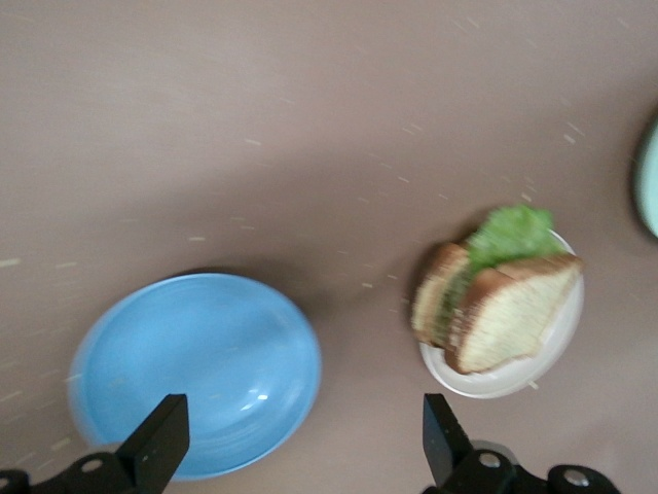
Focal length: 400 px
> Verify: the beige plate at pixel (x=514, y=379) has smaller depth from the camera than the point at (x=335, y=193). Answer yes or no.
No.
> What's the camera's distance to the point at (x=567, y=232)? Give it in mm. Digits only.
449
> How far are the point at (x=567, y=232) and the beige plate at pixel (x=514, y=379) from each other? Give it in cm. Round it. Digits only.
18
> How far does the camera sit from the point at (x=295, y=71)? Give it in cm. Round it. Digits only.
33
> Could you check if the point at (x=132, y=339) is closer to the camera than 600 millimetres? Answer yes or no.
Yes.
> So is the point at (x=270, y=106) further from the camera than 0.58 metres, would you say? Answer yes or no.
No.
